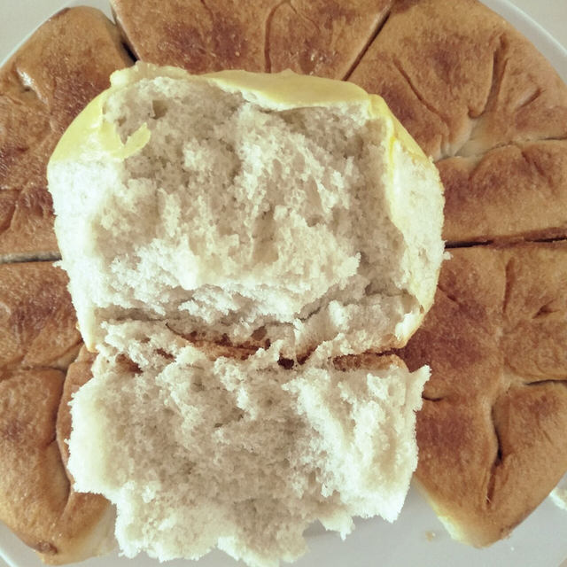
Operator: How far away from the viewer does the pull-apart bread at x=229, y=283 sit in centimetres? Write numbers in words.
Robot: twenty-two centimetres
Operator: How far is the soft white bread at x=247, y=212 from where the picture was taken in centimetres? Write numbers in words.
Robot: twenty-two centimetres
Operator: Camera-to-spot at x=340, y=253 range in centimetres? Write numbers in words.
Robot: twenty-three centimetres
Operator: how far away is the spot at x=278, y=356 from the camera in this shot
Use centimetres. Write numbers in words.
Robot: twenty-three centimetres
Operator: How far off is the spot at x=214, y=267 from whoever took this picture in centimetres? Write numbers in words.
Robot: twenty-two centimetres
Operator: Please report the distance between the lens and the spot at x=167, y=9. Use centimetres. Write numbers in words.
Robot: twenty-seven centimetres
